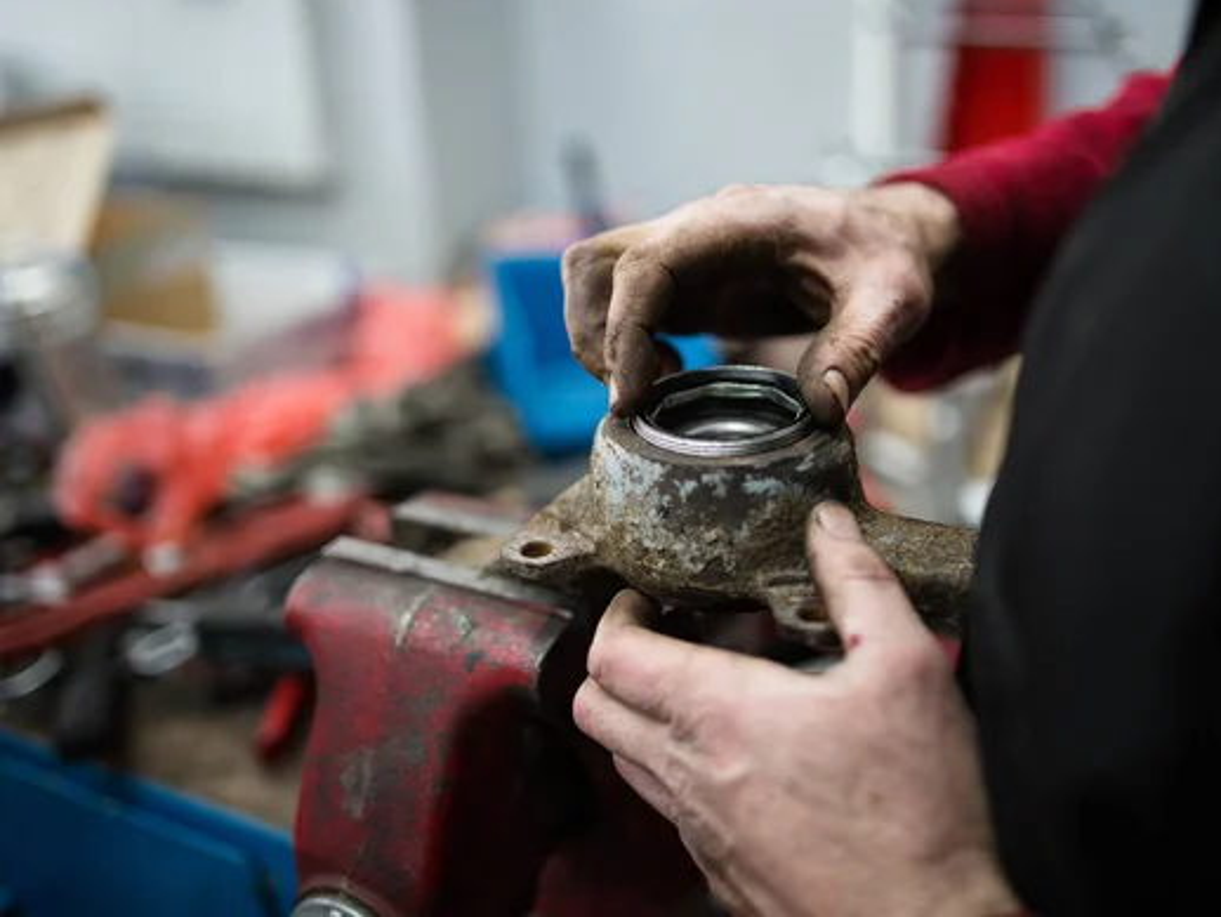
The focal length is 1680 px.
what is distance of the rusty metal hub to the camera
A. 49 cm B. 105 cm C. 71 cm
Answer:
C.
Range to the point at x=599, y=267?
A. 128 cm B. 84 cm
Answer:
B.
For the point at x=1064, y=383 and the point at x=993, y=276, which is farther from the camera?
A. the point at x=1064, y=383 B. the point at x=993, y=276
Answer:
B.
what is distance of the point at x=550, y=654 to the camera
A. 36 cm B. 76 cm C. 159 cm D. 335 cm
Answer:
B.
